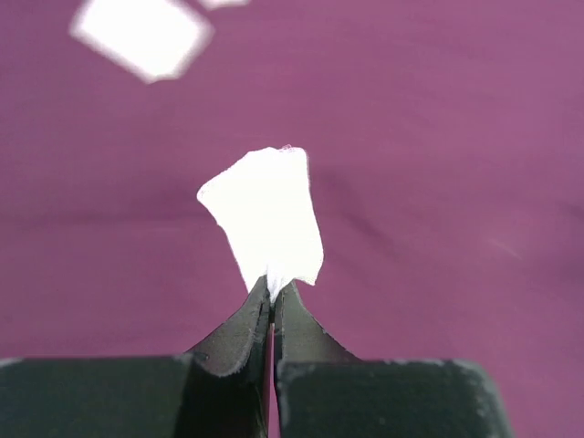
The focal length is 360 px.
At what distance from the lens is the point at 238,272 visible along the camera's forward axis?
0.295m

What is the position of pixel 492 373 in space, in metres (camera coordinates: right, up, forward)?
(0.181, -0.142, 0.329)

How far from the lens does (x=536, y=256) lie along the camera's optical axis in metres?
0.315

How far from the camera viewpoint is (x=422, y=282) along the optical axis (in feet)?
1.015

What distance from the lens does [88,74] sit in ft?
0.865

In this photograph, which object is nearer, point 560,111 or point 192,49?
point 192,49

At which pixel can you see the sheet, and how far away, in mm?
(438, 182), 298 mm

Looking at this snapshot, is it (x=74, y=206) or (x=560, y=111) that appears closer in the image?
(x=74, y=206)

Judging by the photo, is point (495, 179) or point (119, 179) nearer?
point (119, 179)

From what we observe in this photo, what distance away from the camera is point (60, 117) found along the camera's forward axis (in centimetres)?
26.6

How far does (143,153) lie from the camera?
0.276 meters

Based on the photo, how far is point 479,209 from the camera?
304 mm

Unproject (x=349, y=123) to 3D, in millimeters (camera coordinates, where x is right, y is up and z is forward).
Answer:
(42, 79, 285)

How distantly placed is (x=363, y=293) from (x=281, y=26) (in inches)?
8.85

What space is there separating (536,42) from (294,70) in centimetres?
20.0

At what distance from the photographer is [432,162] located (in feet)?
0.969

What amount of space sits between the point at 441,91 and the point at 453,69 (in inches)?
0.78

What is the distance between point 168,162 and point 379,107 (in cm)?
17.3
